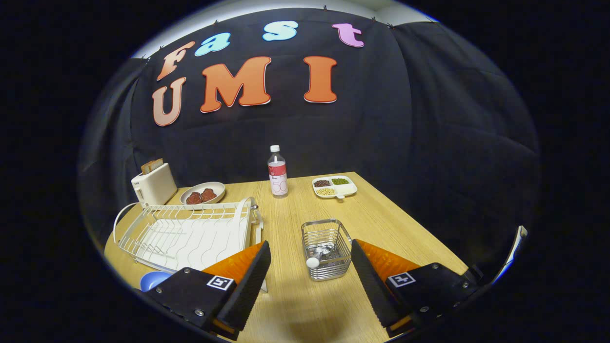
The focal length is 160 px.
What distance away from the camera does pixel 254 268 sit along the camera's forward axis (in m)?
0.087

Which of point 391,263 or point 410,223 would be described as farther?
point 410,223

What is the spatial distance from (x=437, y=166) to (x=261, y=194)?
0.779 meters

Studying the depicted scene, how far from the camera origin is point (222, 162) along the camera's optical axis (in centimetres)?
71.9

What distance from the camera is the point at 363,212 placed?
0.409 m

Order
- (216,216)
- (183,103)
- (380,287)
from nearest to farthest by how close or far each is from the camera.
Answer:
(380,287)
(216,216)
(183,103)

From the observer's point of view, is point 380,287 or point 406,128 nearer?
point 380,287

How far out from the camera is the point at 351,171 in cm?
74.9

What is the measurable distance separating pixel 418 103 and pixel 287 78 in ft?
2.069

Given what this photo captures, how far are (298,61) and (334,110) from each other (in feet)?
1.098

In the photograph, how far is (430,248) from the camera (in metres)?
0.216

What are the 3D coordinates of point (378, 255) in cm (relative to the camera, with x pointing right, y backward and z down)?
(5.6, -9.5, 7.2)

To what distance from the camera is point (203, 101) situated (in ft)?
1.917

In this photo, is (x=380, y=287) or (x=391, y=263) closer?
(x=380, y=287)

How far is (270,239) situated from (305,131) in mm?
559

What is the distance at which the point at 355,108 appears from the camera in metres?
0.697

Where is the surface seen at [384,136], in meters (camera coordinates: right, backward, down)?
(0.415, -0.752, -0.214)

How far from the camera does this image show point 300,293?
175 millimetres

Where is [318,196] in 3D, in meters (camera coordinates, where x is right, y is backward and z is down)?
(0.047, -0.532, 0.098)

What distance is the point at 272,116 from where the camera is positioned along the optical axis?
2.207ft

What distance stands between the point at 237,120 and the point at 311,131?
0.349 metres

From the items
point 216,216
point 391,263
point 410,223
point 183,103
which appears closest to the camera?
point 391,263

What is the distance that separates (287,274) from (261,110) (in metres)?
0.698
